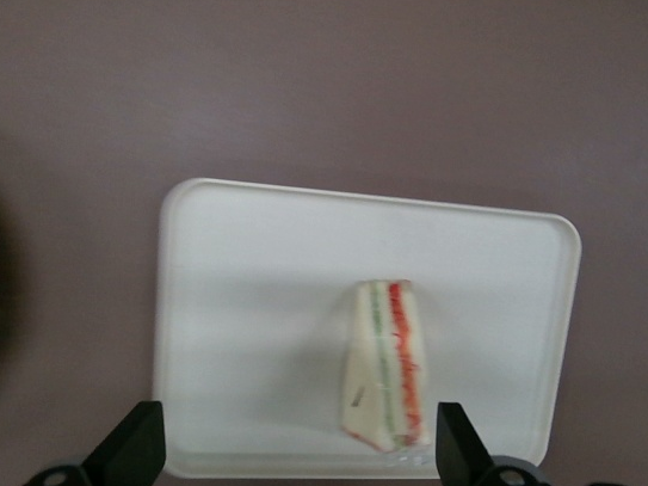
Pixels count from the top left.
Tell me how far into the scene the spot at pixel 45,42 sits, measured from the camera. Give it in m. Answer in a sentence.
The camera's distance to the spot at pixel 45,42 comes out to 0.37 m.
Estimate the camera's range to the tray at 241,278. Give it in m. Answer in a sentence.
The estimated depth of the tray at 241,278 from the camera is 0.41 m.
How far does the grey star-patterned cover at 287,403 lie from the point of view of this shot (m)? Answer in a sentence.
I'd need a view that shows the grey star-patterned cover, and this one doesn't.
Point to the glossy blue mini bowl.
There isn't a glossy blue mini bowl in this view.
